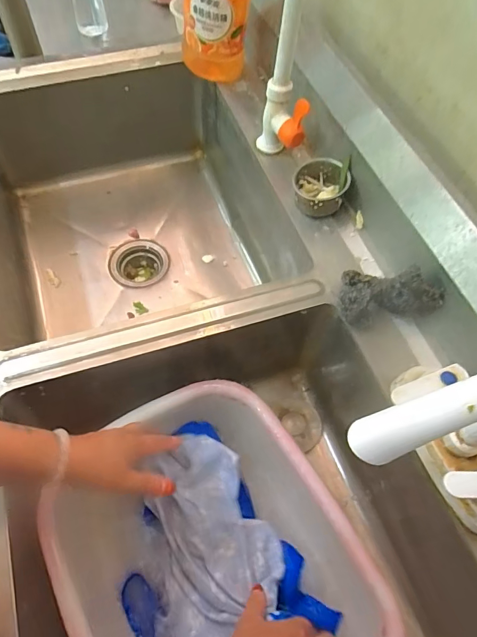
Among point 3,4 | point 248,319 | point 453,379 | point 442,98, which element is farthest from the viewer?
point 3,4

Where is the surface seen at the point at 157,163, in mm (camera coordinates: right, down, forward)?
(-176, -326, 915)

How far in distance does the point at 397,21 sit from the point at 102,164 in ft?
1.852

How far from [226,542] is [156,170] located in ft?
2.445

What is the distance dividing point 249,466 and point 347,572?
0.576ft

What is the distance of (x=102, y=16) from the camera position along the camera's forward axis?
2.920 feet

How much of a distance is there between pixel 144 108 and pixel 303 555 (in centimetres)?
81.4

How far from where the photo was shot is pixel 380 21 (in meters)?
0.650

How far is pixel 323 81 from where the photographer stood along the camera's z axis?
2.053 ft

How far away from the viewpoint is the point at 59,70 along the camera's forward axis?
2.427 feet

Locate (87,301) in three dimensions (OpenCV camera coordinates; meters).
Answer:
(-0.280, -0.028, 0.755)

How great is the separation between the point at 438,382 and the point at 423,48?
45.2 centimetres

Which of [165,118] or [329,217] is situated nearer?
[329,217]

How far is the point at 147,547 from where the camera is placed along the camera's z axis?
0.511m

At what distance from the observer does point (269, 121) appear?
0.632 metres

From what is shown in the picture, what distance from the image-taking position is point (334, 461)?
61.0 cm

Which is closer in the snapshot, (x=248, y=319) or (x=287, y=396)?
(x=248, y=319)

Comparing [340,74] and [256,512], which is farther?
[340,74]

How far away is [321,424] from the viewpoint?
2.076ft

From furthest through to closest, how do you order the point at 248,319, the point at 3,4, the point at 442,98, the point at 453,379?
the point at 3,4
the point at 442,98
the point at 248,319
the point at 453,379

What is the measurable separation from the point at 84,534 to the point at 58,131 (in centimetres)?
71.0

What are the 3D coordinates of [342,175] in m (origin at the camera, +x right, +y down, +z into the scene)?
(0.137, -0.188, 0.592)

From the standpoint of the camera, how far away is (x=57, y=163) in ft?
2.767
